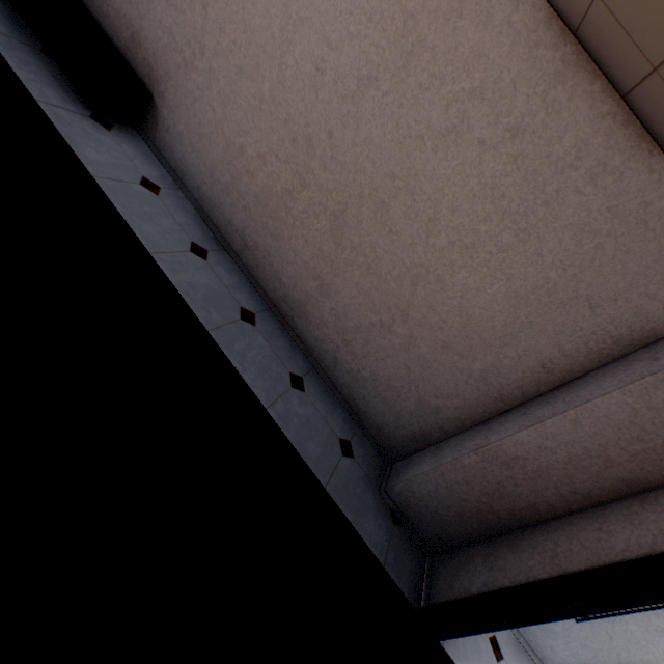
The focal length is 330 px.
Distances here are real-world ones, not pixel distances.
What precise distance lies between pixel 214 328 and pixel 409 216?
5.96ft

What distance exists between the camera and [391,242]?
111 inches

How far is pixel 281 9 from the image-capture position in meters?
2.67

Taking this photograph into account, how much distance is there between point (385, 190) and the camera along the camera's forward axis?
273cm

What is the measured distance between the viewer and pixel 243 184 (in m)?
3.17

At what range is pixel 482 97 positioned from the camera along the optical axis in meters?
2.35

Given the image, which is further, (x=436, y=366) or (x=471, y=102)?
(x=436, y=366)

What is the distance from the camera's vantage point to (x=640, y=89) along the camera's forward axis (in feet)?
6.28

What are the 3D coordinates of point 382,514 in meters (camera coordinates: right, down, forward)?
(0.44, 1.58, 2.88)

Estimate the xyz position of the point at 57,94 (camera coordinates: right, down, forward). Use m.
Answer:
(-2.32, -2.01, 2.81)

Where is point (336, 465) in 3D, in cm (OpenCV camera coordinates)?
(4, 112, 279)

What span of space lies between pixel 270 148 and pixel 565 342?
2.95 metres

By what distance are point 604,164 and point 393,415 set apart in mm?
2493

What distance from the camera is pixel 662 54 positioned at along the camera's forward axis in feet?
5.39

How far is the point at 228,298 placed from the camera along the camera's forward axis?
2982 mm

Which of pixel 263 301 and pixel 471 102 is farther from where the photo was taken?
pixel 263 301

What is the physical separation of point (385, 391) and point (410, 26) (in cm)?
289

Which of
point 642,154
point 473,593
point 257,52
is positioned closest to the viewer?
point 642,154

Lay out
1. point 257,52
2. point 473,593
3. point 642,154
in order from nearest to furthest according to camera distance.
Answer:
1. point 642,154
2. point 473,593
3. point 257,52

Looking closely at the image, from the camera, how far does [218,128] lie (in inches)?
122

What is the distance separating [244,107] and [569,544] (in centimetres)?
428

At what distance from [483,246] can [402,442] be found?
1945mm

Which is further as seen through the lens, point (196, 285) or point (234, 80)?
point (234, 80)
